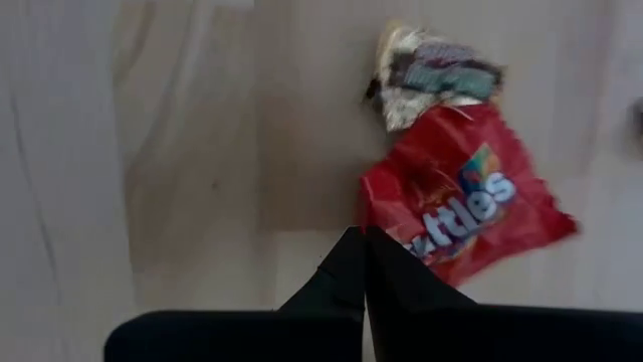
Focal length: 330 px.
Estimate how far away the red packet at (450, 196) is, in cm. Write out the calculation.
Physical size: about 5.6 cm
Opposite edges: (407, 132), (495, 261)
Apparent size = sqrt((495 - 407)^2 + (261 - 132)^2) = 156 px
Depth = focal length * physical size / apparent size = 330 * 5.6 / 156 = 11.8 cm
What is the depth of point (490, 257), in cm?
11.6
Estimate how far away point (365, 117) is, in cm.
12.0
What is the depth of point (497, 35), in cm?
12.3
